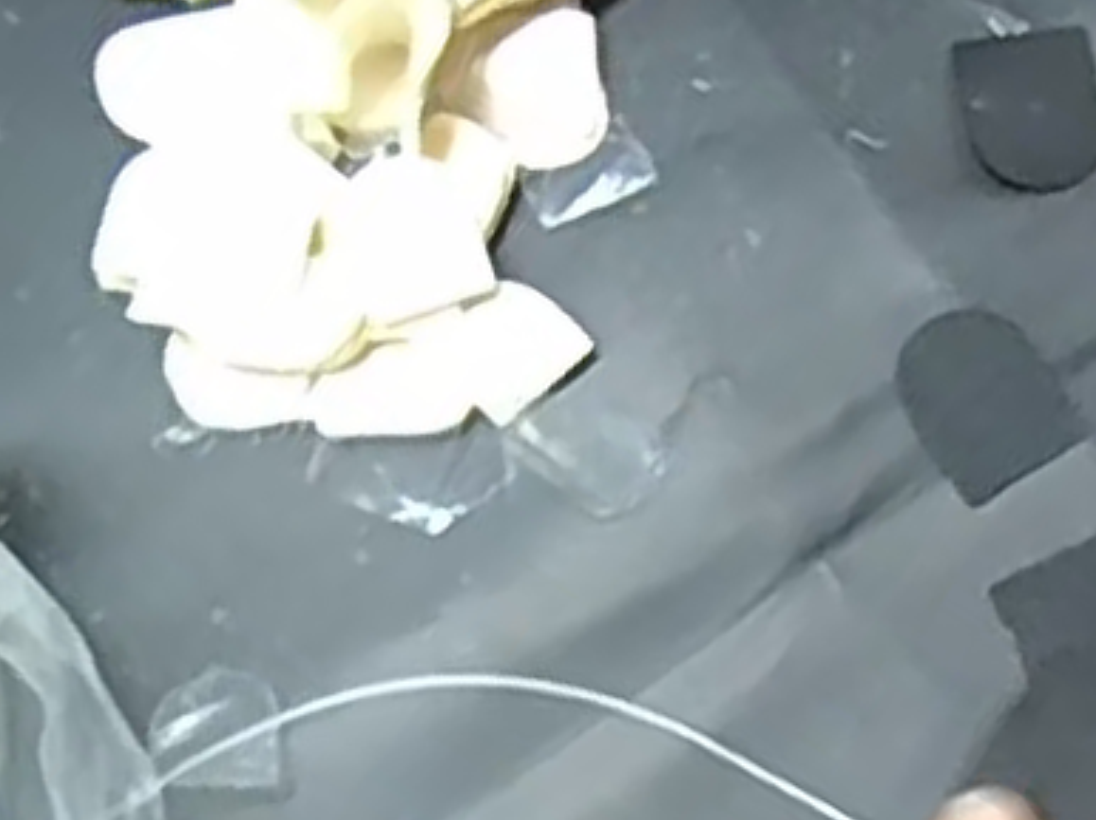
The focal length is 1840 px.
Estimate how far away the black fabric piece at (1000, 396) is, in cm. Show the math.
Endpoints: (933, 318), (1032, 474)
True span ≈ 3.5 cm
Span in pixels = √((1032 - 933)² + (474 - 318)²) = 185 px
Depth = focal length × true span / span in pixels = 1840 × 3.5 / 185 = 34.8 cm
